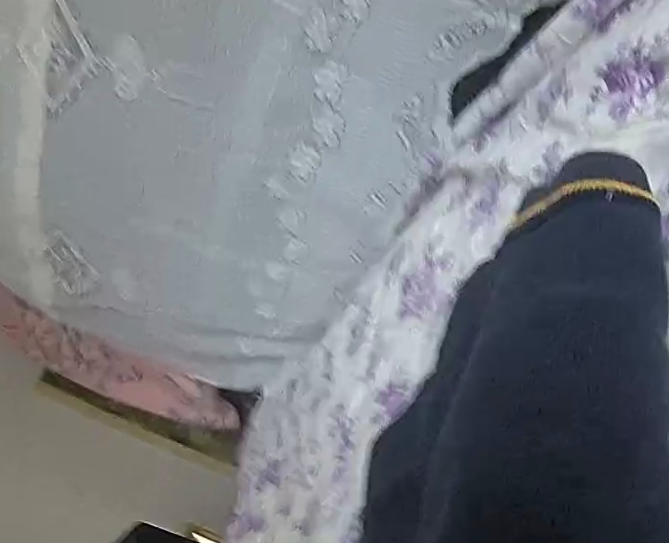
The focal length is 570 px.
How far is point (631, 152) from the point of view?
0.797 ft

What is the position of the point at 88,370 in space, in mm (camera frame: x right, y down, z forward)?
(-808, 266, 1716)

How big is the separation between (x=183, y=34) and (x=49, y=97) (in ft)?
0.901

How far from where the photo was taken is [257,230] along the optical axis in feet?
2.759

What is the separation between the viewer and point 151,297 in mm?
1041

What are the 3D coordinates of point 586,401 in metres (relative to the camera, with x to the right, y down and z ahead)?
(0.067, 0.033, 0.138)

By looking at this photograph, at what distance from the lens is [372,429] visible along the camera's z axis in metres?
0.407

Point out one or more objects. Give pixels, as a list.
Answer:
- lace-covered pillow [193, 74]

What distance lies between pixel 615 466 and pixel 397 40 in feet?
1.770

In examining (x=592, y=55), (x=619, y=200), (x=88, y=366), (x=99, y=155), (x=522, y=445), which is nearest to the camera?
(x=522, y=445)

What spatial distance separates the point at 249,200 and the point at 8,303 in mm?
1214

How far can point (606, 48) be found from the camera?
27.8 cm

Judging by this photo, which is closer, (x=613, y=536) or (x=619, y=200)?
(x=613, y=536)

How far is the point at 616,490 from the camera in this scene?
11.8cm

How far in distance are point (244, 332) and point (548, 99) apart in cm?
79.5

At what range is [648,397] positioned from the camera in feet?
0.445

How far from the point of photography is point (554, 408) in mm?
140

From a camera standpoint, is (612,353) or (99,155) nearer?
(612,353)
